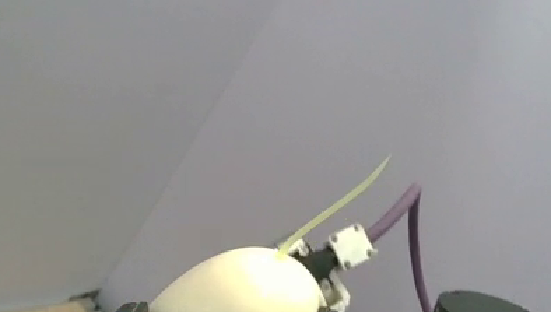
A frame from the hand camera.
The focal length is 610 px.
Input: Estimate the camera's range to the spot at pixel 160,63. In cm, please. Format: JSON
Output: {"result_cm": 71.8}
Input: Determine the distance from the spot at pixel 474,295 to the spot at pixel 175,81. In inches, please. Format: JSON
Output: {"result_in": 21.2}
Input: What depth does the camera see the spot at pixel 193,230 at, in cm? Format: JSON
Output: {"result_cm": 86.6}
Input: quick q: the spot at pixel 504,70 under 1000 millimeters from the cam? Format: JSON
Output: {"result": true}
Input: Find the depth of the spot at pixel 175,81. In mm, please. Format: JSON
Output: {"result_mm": 759}
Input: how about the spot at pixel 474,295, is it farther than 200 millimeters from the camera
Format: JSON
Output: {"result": true}
